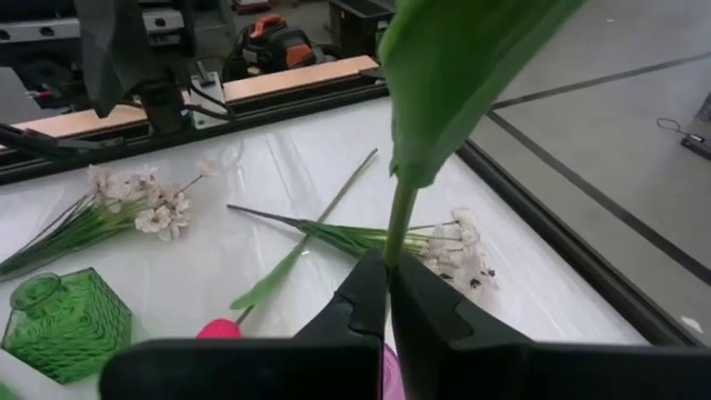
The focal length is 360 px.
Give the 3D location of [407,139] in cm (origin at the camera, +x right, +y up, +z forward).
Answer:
(1.1, 1.4, 8.1)

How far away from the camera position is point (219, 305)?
0.332 m

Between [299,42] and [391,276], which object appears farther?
[299,42]

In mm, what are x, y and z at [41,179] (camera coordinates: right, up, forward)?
(-423, 30, 476)

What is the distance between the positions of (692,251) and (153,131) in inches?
72.90

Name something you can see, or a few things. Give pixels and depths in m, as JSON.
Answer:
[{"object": "broad leaf", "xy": [467, 67], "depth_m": 0.068}]

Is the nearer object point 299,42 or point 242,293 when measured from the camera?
point 242,293

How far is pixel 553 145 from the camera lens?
6.249 ft

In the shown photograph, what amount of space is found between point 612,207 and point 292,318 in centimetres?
172.0

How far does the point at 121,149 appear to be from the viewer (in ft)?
1.639

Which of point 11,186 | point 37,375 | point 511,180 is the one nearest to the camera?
point 37,375

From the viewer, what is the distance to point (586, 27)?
3.090m

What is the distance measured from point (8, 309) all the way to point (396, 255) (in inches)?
16.68

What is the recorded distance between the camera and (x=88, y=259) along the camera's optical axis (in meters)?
0.376

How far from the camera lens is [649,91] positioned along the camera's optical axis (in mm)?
2271

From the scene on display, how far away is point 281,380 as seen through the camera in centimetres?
3.5

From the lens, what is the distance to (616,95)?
2255mm

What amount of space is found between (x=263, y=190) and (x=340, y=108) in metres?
0.216
